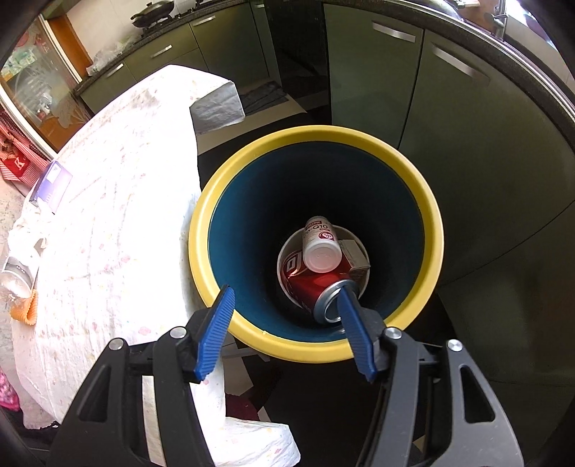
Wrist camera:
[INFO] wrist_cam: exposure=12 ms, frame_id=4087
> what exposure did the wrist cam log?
12 ms
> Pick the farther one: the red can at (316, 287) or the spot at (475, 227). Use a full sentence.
From the camera's viewpoint, the farther of the red can at (316, 287) and the spot at (475, 227) is the spot at (475, 227).
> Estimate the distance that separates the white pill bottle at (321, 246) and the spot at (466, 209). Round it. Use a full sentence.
The segment joining the white pill bottle at (321, 246) and the spot at (466, 209) has a length of 41 centimeters.
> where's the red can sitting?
The red can is inside the round bin with the yellow rim.
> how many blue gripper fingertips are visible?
Two.
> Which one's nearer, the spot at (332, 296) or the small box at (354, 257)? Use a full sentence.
Looking at the spot at (332, 296) and the small box at (354, 257), what sits nearer the lens is the spot at (332, 296).
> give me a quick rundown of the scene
The gripper is over a round container with a yellow rim and dark blue inside, holding a few items at the bottom. A table with a white cover and some clutter is on the left. Dark green kitchen cabinets with a dark countertop run along the back and right.
